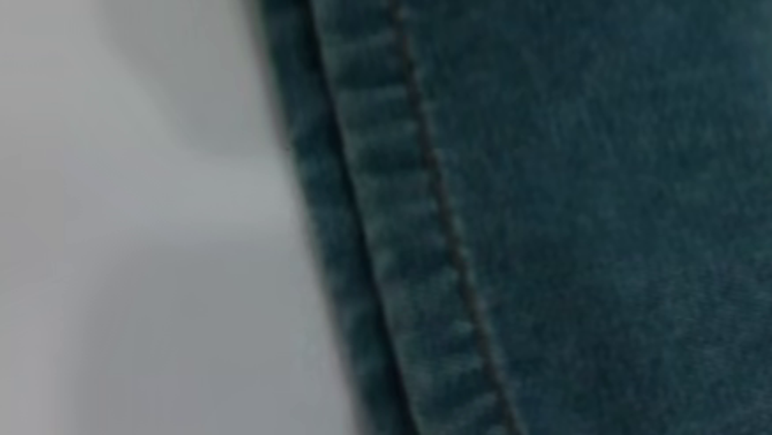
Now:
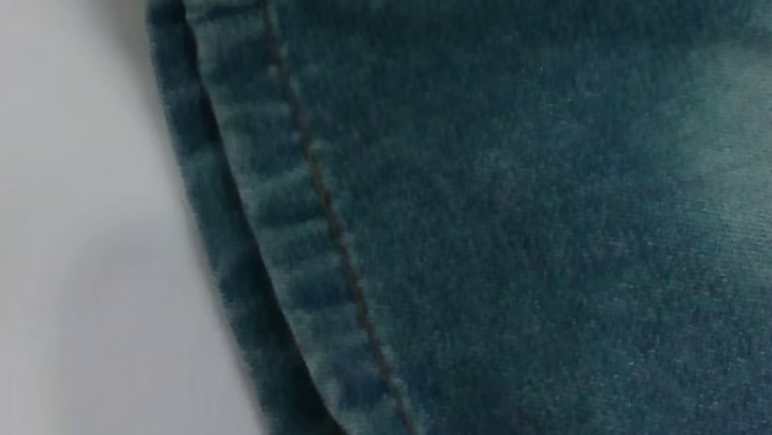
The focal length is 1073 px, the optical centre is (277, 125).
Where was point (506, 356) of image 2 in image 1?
[580, 235]
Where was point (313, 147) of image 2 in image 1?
[400, 14]
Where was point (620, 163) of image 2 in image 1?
[714, 55]
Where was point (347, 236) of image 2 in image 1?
[426, 104]
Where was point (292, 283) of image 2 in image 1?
[368, 146]
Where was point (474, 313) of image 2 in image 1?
[551, 191]
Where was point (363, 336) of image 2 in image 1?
[436, 204]
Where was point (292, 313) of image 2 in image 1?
[365, 176]
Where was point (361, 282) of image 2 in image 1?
[438, 150]
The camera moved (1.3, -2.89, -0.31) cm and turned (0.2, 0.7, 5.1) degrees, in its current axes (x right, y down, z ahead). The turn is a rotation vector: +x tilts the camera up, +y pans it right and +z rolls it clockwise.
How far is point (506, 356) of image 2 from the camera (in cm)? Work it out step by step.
Match in image 1: (580, 235)
Lens distortion: small
Without the rotation = (580, 235) rotated by (-0.2, -0.7, -5.1) degrees = (575, 212)
Shift in y = 212 - 356 = -144 px
Pixels from centre = 212 - 125 = 87 px
Depth = (focal length * move down - pixels from centre * move ahead) / shift = (1073 * (-2.89) - 87 * (-0.31)) / (-144) = (-3100.97 - (-26.97)) / (-144) = -3074 / (-144) = 21.3 cm
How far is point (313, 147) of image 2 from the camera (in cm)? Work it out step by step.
Match in image 1: (400, 14)
Lens distortion: small
Without the rotation = (400, 14) rotated by (-0.2, -0.7, -5.1) degrees = (377, 8)
Shift in y = 8 - 147 = -139 px
Pixels from centre = 8 - 125 = -117 px
Depth = (focal length * move down - pixels from centre * move ahead) / shift = (1073 * (-2.89) - (-117) * (-0.31)) / (-139) = (-3100.97 - 36.27) / (-139) = -3137.24 / (-139) = 22.6 cm
